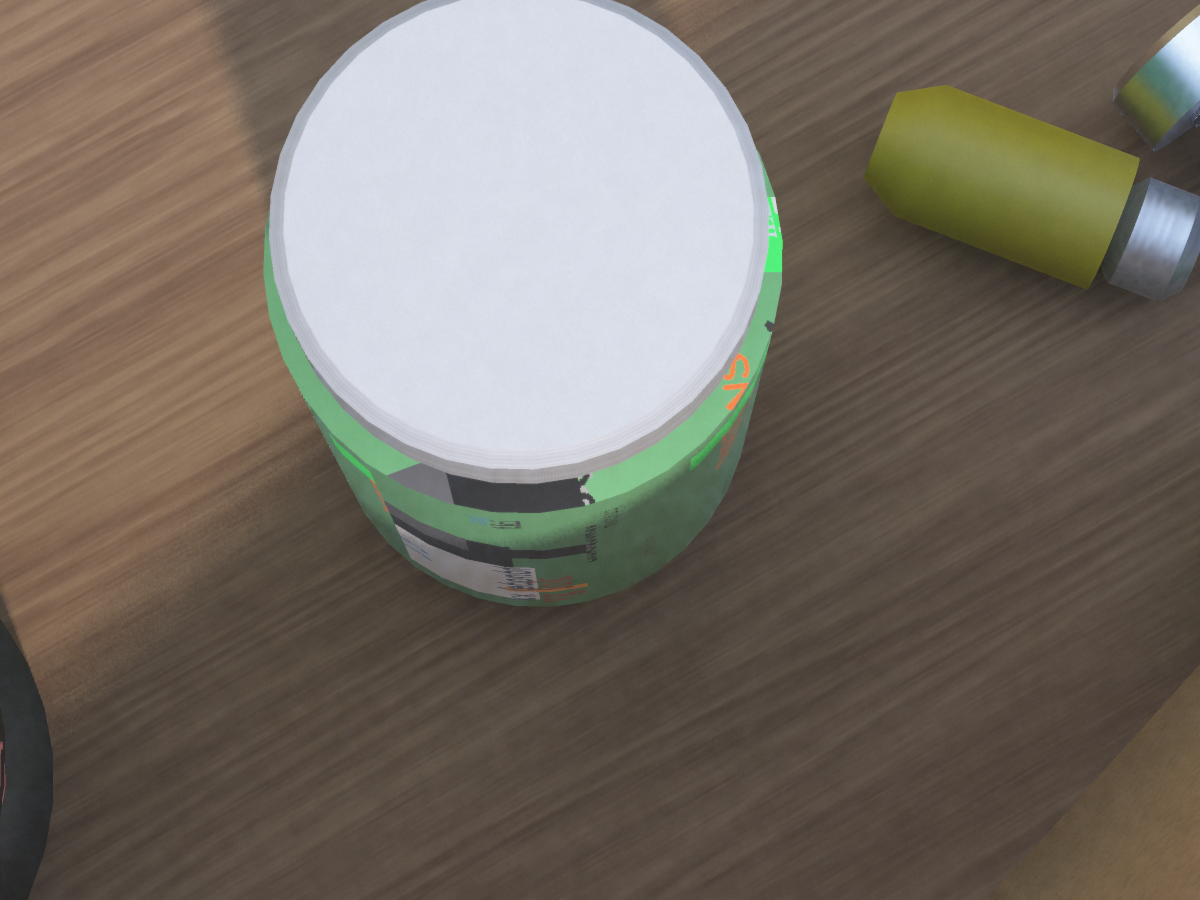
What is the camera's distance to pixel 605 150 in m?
0.38

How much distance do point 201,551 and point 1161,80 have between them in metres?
0.17

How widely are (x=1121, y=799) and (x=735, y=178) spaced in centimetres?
11.2

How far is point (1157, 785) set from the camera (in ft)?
1.32

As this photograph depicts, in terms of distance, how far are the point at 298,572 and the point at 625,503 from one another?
110mm

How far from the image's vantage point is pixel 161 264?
0.50m

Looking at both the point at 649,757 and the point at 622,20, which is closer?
the point at 622,20

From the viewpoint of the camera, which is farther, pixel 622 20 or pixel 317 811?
pixel 317 811

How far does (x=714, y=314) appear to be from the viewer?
0.37m

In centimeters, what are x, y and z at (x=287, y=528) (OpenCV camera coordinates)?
(-5.1, 1.3, 49.6)

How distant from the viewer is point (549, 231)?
37.5cm

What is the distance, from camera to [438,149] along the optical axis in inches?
14.84

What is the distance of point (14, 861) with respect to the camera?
46.7 centimetres

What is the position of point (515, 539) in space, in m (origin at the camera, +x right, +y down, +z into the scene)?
(-0.011, 0.012, 0.413)

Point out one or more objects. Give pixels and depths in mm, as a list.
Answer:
- jar [526, 289]: 374 mm

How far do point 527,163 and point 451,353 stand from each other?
0.084 feet

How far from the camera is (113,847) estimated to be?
0.49m
